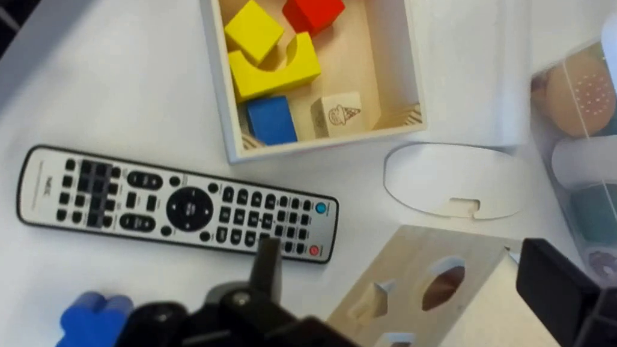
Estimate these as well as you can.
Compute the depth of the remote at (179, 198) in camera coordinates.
29.3 centimetres
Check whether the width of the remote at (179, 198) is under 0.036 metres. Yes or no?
no
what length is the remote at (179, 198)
20.5 centimetres
